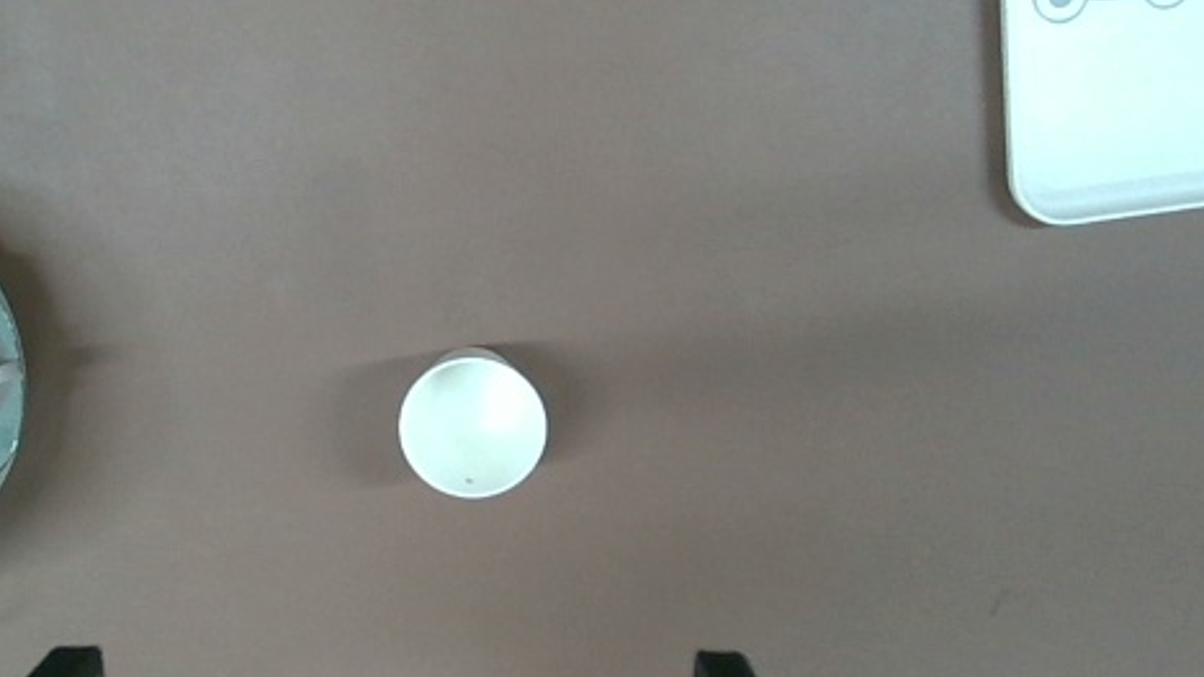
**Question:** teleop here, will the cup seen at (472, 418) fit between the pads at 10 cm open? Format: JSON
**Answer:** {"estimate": true}

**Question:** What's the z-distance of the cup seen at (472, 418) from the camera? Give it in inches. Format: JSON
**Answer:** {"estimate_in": 21.0}

